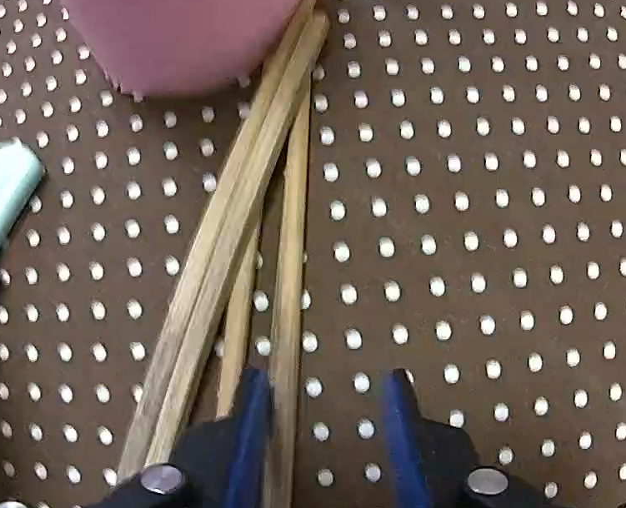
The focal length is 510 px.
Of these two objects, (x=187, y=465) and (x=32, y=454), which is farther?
(x=32, y=454)

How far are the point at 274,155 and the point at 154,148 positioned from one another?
3.8 centimetres

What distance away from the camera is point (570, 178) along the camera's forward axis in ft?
0.452

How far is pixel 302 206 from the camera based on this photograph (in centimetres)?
13.6

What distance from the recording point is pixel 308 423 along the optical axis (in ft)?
0.403

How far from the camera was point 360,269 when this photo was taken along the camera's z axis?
13.3 centimetres

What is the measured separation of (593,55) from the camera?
0.150 m

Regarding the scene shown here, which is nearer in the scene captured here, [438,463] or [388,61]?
[438,463]

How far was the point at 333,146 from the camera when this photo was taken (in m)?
0.143

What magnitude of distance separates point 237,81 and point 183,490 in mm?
119

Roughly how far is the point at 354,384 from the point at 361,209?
4.6cm

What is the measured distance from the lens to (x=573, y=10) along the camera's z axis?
15.8 centimetres

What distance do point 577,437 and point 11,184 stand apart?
0.585ft

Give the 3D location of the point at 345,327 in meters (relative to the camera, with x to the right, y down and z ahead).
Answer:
(0.008, 0.019, 0.129)

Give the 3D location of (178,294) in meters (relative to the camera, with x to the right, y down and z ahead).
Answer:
(-0.035, 0.010, 0.130)

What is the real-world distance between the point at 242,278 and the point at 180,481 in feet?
0.213

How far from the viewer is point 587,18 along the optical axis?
0.155m

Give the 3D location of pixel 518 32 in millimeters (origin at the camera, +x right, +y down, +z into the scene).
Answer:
(70, -76, 155)

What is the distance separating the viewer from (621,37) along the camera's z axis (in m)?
0.152

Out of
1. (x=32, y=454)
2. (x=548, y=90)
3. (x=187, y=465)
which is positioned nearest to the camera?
(x=187, y=465)

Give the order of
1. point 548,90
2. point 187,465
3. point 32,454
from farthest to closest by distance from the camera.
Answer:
point 548,90 → point 32,454 → point 187,465

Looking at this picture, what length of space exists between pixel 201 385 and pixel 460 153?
96 mm
